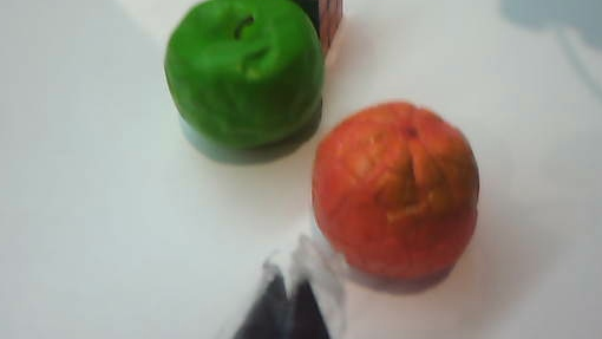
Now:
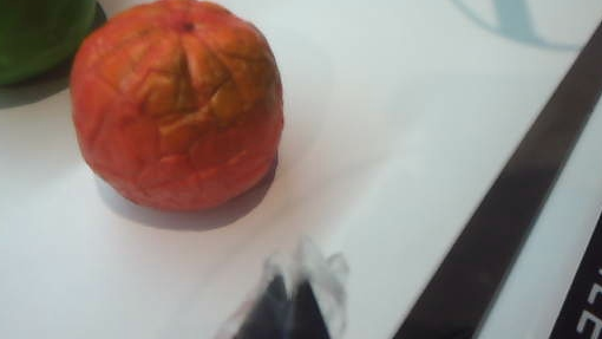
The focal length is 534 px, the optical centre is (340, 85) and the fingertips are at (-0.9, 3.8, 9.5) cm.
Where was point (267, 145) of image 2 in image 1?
[466, 236]
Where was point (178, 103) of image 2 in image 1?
[404, 197]
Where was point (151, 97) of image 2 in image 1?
[384, 190]
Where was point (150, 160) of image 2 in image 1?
[376, 238]
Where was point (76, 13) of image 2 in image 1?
[311, 99]
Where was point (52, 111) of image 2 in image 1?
[285, 172]
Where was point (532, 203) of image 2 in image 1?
out of view
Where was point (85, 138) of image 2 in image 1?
[325, 212]
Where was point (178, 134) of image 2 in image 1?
[401, 221]
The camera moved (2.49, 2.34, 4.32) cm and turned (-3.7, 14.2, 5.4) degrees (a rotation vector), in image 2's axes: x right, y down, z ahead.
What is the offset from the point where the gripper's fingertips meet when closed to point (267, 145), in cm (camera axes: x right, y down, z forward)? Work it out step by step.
Same point in image 1: (466, 236)
Lens distortion: small
Without the rotation = (466, 236) rotated by (3.7, -14.2, -5.4) degrees = (342, 190)
Disparity in x = 342 - 267 = 75 px
Pixels from centre = 342 - 340 = 2 px
Depth = (focal length * move right - pixels from centre * move ahead) / disparity = (534 * 2.49 - 2 * 4.32) / 75 = (1329.66 - 8.64) / 75 = 1321.02 / 75 = 17.6 cm
Right of the camera = (x - centre x) * depth / focal length = (267 - 340) * 17.6 / 534 = -2.4 cm
Down from the camera = (y - centre y) * depth / focal length = (145 - 85) * 17.6 / 534 = 2.0 cm
Offset = (right, down, depth) - fingertips = (-2.4, 2.0, 17.6) - (-0.9, 3.8, 9.5) = (-1.5, -1.8, 8.1) cm
If I closed now, would that point be between the fingertips? no
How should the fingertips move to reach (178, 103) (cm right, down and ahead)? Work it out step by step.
Same point in image 1: (404, 197)
Lens distortion: small
Without the rotation = (404, 197) rotated by (3.7, -14.2, -5.4) degrees = (280, 161)
Disparity in x = 280 - 178 = 102 px
Pixels from centre = 280 - 340 = -60 px
Depth = (focal length * move right - pixels from centre * move ahead) / disparity = (534 * 2.49 - (-60) * 4.32) / 102 = (1329.66 - (-259.2)) / 102 = 1588.86 / 102 = 15.6 cm
Right of the camera = (x - centre x) * depth / focal length = (178 - 340) * 15.6 / 534 = -4.7 cm
Down from the camera = (y - centre y) * depth / focal length = (103 - 85) * 15.6 / 534 = 0.5 cm
Offset = (right, down, depth) - fingertips = (-4.7, 0.5, 15.6) - (-0.9, 3.8, 9.5) = (-3.8, -3.3, 6.1) cm
If I closed now, would that point be between the fingertips? no
